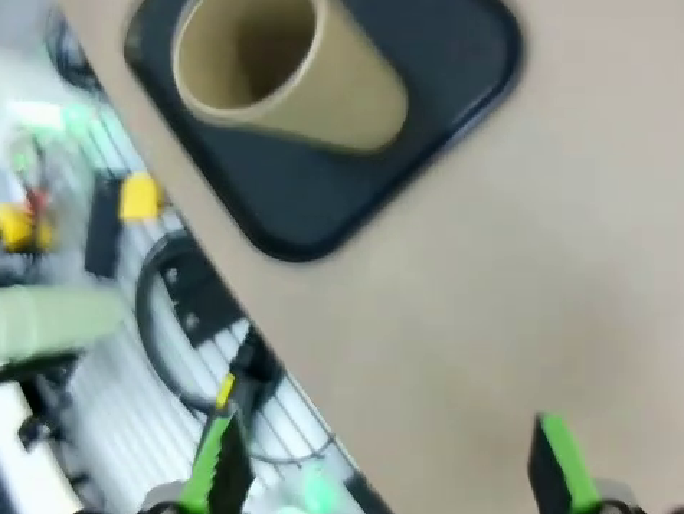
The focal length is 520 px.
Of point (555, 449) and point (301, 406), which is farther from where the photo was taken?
point (301, 406)

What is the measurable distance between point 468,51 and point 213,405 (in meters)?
0.497

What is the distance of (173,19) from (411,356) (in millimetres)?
377

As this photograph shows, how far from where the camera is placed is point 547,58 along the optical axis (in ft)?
1.052

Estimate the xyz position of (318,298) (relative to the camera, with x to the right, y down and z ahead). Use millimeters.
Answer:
(-17, 31, 393)

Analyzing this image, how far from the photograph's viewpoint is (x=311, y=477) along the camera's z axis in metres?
0.570

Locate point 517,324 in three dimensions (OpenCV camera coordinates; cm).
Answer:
(11.7, 4.5, 33.5)

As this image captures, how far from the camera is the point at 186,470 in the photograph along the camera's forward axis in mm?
645

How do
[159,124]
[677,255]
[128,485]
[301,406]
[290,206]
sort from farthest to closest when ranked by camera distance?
[128,485] > [301,406] > [159,124] > [290,206] > [677,255]

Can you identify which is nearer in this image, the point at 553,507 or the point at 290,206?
the point at 553,507

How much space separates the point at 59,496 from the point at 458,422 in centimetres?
66.8

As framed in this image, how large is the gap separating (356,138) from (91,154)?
1.737 feet

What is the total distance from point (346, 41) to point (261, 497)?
54.0 centimetres

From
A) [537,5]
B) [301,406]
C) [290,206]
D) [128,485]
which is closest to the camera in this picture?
[537,5]

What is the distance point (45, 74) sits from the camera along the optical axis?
66.5 centimetres

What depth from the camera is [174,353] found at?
25.35 inches

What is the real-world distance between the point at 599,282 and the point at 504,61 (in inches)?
6.40

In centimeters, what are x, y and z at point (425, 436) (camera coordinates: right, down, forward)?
(6.0, 13.1, 36.3)

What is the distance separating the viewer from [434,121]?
13.78 inches

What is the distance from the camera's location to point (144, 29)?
465mm

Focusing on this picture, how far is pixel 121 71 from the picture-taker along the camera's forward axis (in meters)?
0.479

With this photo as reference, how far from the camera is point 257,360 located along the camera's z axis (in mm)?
557

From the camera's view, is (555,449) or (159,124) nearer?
(555,449)
